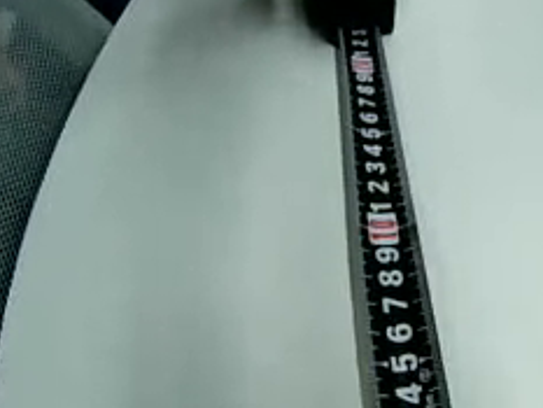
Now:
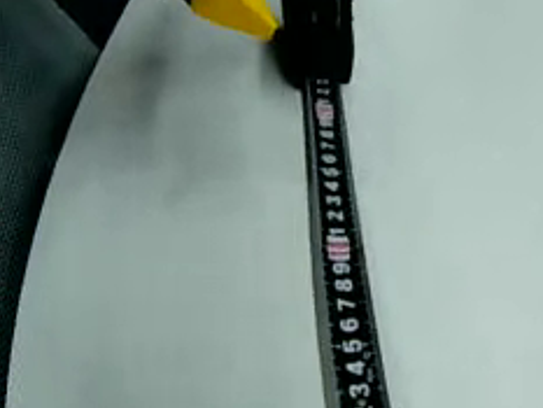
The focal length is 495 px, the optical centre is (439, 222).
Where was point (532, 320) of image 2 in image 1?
out of view
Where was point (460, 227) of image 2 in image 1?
[540, 197]
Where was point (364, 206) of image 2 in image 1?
[416, 174]
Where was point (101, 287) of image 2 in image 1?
[95, 288]
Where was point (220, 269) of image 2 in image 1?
[234, 260]
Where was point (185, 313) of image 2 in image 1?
[190, 317]
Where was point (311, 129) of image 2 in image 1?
[346, 85]
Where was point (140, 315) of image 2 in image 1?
[138, 321]
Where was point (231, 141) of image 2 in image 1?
[252, 107]
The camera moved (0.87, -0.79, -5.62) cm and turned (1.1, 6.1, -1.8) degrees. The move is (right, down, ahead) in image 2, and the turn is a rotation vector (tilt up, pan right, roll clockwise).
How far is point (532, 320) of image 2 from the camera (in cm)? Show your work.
In image 1: out of view, so can't triangulate
Estimated depth ≈ 22.3 cm
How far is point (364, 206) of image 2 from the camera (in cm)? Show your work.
In image 1: (416, 174)
Lens distortion: small
Without the rotation = (416, 174) rotated by (-1.1, -6.1, 1.8) degrees = (364, 182)
Shift in y = 182 − 206 = -24 px
Pixels from centre = 182 − 222 = -40 px
Depth = (focal length × move down − pixels from centre × move ahead) ÷ shift = (495 × (-0.79) − (-40) × (-5.62)) ÷ (-24) = (-391.05 − 224.8) ÷ (-24) = -615.85 ÷ (-24) = 25.7 cm
